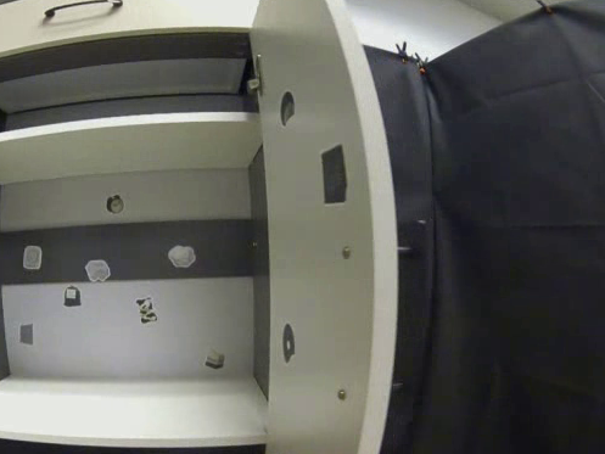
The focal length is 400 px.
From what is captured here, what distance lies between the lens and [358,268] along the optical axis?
215mm

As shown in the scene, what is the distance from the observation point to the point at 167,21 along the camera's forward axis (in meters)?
0.471

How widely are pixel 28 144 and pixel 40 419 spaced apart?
1.429ft

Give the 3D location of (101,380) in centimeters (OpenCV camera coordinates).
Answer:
(-34.0, 29.9, 55.8)

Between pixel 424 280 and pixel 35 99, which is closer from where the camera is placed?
pixel 35 99

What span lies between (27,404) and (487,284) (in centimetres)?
100.0

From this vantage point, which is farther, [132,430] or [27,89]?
[27,89]

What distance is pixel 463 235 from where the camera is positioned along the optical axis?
0.965 metres

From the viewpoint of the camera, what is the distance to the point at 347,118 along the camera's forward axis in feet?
0.730

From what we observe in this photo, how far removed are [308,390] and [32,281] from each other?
56.5 cm

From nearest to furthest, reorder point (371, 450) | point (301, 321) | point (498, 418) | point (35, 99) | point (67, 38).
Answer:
point (371, 450)
point (301, 321)
point (67, 38)
point (35, 99)
point (498, 418)

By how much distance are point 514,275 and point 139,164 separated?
0.845m

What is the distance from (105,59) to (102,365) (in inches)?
23.76

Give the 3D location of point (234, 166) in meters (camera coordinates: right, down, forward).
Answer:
(-0.117, -0.126, 0.692)

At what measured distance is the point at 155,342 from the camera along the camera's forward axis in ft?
2.026

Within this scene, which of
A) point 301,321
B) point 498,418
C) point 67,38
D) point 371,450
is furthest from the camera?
point 498,418

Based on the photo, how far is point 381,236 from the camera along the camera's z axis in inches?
7.80

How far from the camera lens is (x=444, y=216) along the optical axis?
3.325 ft

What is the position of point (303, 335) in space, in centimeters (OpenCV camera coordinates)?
(0.3, 9.9, 30.7)

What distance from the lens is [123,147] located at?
20.44 inches

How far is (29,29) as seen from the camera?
1.348 feet

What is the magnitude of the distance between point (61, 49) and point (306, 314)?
20.79 inches
